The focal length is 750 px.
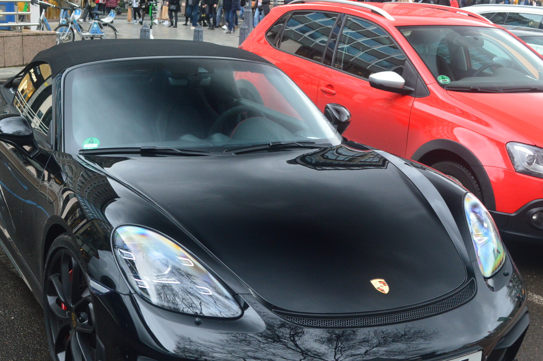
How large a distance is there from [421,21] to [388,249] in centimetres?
362

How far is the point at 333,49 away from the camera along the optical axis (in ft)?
20.2

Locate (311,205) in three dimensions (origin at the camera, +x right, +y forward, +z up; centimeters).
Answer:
(15, 289, -9)

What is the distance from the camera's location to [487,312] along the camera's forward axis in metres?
2.54

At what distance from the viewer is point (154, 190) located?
112 inches

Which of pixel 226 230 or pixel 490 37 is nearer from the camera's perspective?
pixel 226 230

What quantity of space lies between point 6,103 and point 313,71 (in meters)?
2.69

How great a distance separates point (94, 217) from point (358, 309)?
3.28 ft

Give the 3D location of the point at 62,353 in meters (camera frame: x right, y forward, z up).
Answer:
(-0.84, 2.95, -0.70)

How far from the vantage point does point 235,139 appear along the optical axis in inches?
139

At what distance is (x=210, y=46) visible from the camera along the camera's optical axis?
167 inches

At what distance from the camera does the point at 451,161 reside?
495cm

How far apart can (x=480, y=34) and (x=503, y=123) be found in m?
1.54

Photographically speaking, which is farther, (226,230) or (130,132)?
(130,132)

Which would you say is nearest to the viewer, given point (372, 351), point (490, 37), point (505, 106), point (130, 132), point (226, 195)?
point (372, 351)

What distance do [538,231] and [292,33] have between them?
121 inches

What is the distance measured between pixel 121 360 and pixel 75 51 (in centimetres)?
208

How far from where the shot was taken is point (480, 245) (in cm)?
288

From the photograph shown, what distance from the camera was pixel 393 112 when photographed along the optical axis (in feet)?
17.7

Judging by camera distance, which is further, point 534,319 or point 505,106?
point 505,106

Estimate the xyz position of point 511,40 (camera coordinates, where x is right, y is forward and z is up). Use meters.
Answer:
(1.90, 6.12, 1.11)

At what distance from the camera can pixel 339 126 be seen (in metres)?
4.10

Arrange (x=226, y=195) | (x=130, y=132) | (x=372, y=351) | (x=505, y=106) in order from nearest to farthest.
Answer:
1. (x=372, y=351)
2. (x=226, y=195)
3. (x=130, y=132)
4. (x=505, y=106)
